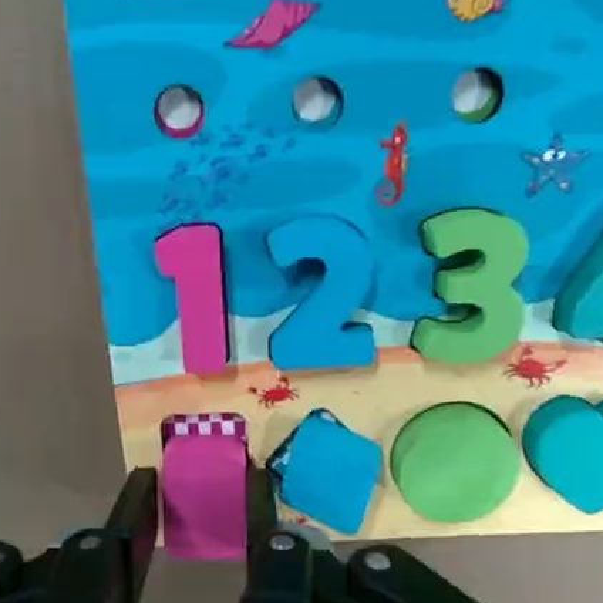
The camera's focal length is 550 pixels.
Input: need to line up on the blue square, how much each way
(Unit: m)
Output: right 0.036, up 0.008
